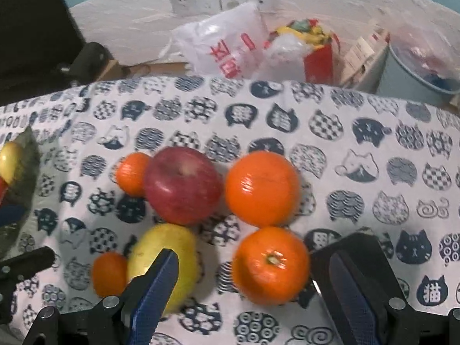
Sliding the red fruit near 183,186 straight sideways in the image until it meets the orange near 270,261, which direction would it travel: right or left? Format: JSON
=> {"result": "right"}
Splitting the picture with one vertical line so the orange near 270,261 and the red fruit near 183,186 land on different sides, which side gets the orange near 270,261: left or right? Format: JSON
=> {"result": "right"}
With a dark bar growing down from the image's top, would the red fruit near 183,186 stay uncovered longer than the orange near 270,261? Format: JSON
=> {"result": "no"}
